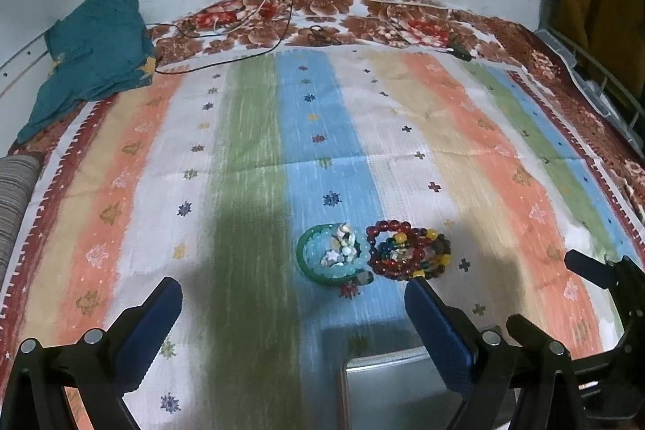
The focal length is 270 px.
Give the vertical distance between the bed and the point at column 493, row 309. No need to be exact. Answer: 0 cm
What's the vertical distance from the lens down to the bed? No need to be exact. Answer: 27 cm
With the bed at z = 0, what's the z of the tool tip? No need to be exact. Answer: 14 cm
